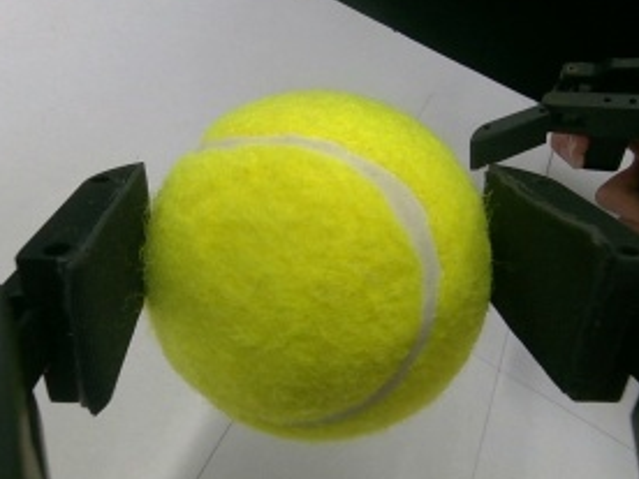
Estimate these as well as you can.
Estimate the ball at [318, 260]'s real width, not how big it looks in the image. Just about 6.7cm.
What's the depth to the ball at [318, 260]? The ball at [318, 260] sits about 8.4cm away.
